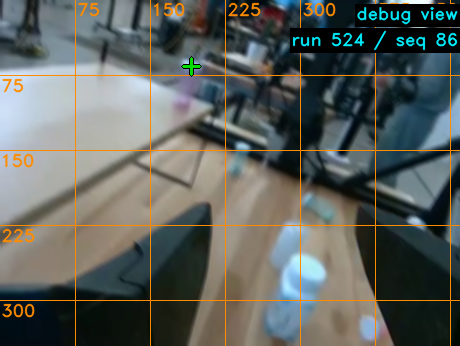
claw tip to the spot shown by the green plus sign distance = 37.6 cm
